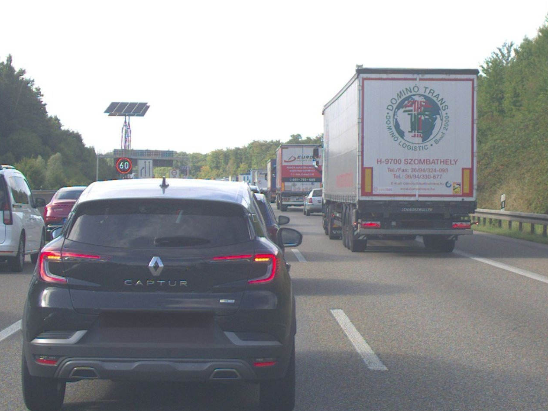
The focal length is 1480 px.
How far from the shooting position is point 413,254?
3290 centimetres

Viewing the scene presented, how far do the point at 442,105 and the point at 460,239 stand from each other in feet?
12.8

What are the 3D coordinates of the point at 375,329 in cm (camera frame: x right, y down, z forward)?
(108, 132, 1579)

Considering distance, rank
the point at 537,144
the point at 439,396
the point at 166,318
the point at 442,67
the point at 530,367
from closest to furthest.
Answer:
1. the point at 166,318
2. the point at 439,396
3. the point at 530,367
4. the point at 442,67
5. the point at 537,144

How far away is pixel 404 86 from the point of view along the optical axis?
1227 inches

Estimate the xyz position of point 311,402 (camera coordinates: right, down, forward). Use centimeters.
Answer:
(26, 137, 1036)

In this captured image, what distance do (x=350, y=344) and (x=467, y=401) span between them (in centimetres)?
375

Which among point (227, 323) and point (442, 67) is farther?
point (442, 67)

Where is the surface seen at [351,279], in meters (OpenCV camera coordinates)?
(1.27, 1.20, 24.35)

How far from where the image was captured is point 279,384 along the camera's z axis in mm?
9105

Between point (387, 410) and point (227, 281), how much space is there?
69.8 inches

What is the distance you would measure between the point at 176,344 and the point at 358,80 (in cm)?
2262

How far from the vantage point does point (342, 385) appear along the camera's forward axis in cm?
1142

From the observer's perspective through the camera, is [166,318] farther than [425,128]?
No

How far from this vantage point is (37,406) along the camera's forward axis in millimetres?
9373

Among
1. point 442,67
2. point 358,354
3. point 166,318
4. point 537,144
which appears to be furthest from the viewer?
point 537,144

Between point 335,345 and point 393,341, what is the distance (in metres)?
0.74

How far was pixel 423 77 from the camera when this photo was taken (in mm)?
31131

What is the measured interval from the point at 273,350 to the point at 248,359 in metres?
0.17

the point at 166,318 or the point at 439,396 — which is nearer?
the point at 166,318

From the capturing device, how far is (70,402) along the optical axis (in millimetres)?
9799

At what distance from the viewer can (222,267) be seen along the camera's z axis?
30.0ft

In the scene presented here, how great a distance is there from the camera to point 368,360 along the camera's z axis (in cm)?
1294
